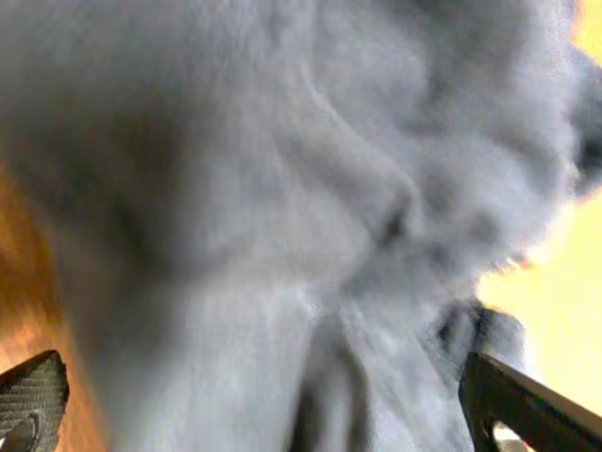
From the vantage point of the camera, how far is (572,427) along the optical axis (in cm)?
6.5

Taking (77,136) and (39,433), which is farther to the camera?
(77,136)

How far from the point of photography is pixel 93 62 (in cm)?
9.7

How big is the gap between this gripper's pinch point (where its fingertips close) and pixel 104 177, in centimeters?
6.7

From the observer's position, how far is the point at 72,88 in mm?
96

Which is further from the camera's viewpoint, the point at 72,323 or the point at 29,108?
the point at 72,323

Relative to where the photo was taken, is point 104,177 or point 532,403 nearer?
point 532,403

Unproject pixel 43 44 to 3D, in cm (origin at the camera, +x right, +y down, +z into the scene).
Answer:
(-6.0, -4.2, 8.9)

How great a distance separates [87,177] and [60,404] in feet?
0.189

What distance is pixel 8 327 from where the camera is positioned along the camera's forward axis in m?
0.098

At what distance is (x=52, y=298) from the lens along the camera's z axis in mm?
110

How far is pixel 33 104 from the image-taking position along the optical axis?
9.2 cm

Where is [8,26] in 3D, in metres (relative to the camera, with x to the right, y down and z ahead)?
(-0.064, -0.044, 0.083)

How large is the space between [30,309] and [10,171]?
1.46 inches

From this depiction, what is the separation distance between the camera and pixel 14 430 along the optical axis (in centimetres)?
7.3

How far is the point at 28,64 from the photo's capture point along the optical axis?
0.088 meters

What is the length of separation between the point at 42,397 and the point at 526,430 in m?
0.095

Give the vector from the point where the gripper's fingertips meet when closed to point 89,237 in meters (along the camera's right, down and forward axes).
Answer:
(-0.052, -0.030, 0.018)

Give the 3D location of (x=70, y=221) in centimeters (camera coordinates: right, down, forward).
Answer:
(-6.5, -0.1, 10.9)

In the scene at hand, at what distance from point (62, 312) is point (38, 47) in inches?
2.83

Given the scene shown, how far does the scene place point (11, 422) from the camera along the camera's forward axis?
0.234 feet

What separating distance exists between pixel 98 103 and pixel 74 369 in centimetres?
7.8

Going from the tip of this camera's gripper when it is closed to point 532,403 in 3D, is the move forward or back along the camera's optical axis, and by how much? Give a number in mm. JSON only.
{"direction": "back", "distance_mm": 21}

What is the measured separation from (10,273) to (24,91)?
0.046 meters
